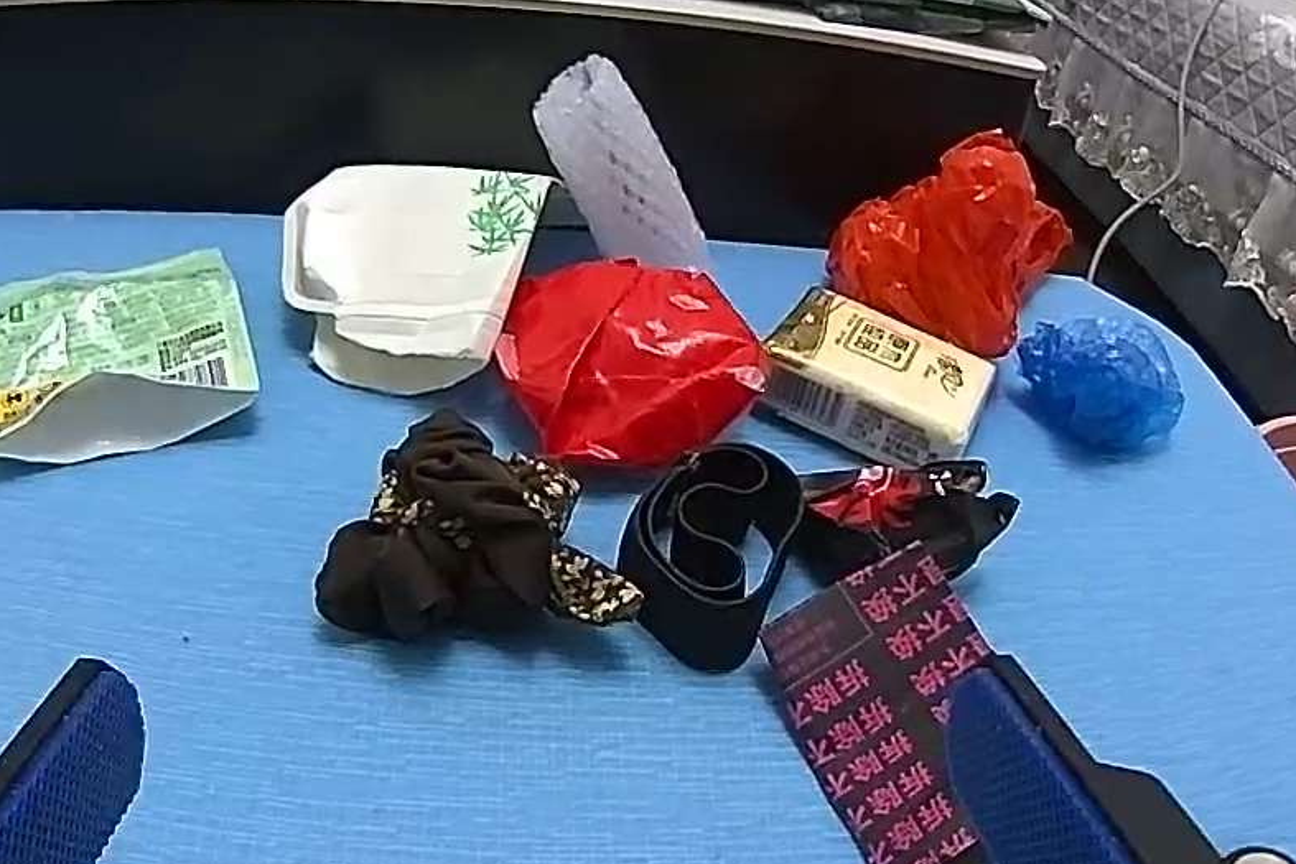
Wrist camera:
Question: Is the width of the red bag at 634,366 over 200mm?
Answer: Nope

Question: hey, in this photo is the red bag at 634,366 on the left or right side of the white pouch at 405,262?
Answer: right

